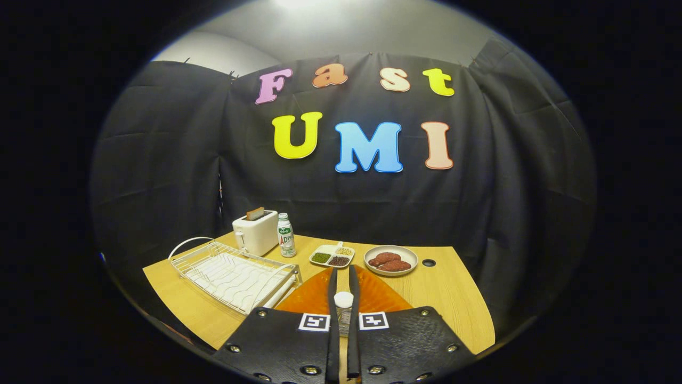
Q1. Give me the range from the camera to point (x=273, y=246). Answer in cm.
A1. 67.8 cm.

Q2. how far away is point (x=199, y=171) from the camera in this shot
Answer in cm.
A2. 79.8 cm.

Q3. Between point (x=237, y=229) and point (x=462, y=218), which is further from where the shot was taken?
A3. Point (x=462, y=218).

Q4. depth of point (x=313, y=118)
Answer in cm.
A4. 84.2 cm.

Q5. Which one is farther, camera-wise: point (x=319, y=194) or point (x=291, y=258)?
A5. Point (x=319, y=194).

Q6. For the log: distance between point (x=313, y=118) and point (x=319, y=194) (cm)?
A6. 48.2 cm.

